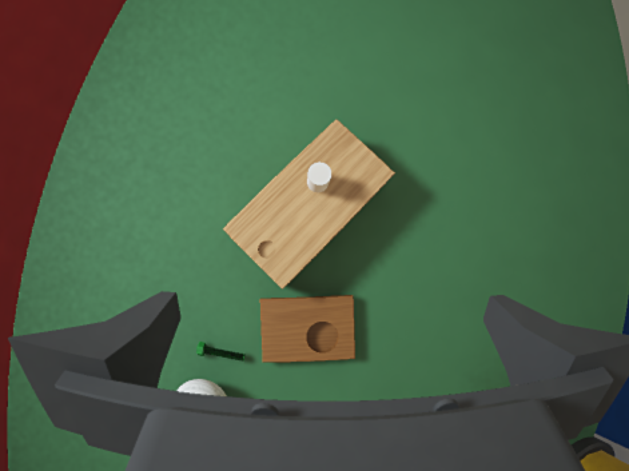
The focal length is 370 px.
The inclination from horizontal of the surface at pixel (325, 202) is 0°.
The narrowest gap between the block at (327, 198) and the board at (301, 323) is 0.3 inches.
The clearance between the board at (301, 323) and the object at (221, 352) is 0.5 inches.
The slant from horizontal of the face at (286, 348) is 0°.
